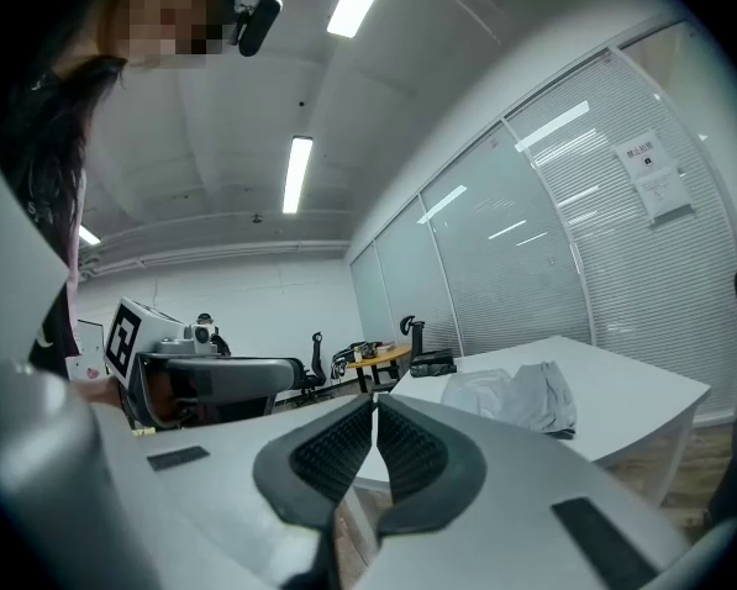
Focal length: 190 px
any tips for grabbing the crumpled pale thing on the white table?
pinch a raised fold and lift gently
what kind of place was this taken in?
it looks like an indoor office or lab space with glass partitions.
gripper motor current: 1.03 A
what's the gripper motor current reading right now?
the gripper motor current is 1.03 A.
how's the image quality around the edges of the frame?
it's warped by the wide lens and fades to black in the corners.
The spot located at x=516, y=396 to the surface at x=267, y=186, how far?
Approx. 3.71 metres.
